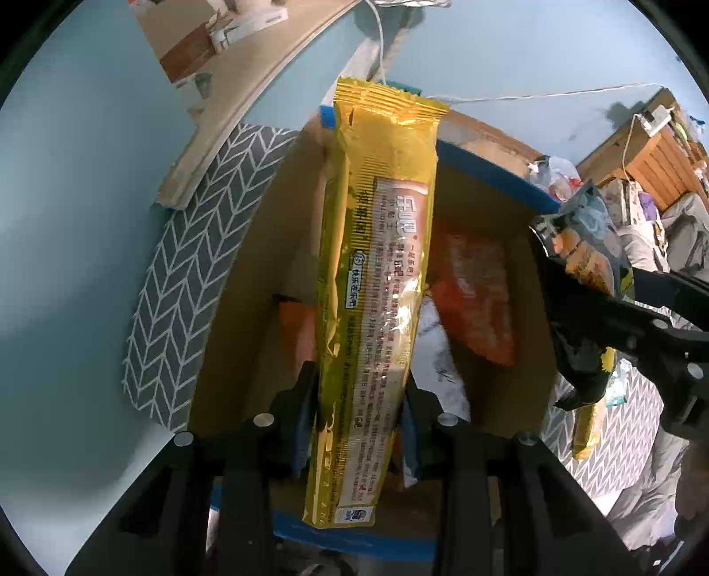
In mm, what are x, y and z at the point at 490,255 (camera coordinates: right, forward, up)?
(134, 240, 43)

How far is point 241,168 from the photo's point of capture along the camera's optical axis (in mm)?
273

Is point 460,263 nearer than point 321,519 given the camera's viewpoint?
No

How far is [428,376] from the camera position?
0.160 meters

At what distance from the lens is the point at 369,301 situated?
7.8 cm

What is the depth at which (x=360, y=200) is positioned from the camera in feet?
0.239

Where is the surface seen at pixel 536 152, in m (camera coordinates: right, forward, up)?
(0.994, 1.064, 0.795)

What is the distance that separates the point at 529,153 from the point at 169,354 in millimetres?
1667

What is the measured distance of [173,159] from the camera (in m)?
0.230

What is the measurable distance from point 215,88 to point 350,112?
0.358 m

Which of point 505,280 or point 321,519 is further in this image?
point 505,280

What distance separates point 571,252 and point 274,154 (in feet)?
1.002

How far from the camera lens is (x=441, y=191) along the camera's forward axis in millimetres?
222

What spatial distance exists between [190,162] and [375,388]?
11.91 inches

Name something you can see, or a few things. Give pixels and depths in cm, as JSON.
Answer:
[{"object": "wooden shelf", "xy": [231, 111], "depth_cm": 25.3}, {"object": "open cardboard box", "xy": [248, 310], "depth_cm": 18.9}, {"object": "long gold snack packet", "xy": [377, 275], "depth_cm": 7.7}]

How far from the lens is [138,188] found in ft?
0.651

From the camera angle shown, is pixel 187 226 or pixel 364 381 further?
pixel 187 226

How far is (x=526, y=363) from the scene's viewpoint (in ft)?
0.593
